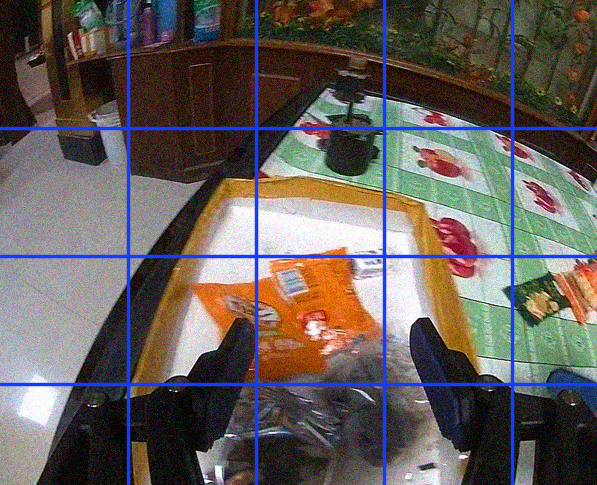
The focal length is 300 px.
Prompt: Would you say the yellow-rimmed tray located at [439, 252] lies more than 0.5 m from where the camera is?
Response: No.

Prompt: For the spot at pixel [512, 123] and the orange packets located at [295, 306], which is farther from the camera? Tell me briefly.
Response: The spot at pixel [512, 123] lies farther out.

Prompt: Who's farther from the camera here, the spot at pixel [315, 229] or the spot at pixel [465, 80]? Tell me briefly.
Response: It would be the spot at pixel [465, 80].

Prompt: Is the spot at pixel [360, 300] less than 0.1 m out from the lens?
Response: No.

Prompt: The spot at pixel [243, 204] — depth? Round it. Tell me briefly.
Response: Around 0.28 m.

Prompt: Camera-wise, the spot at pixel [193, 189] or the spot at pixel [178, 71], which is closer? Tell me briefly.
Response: The spot at pixel [178, 71], I think.

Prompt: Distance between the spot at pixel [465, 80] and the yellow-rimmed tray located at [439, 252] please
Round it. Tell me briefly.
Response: About 1.22 m apart.

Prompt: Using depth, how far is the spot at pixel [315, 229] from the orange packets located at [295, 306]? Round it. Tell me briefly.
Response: roughly 0.09 m

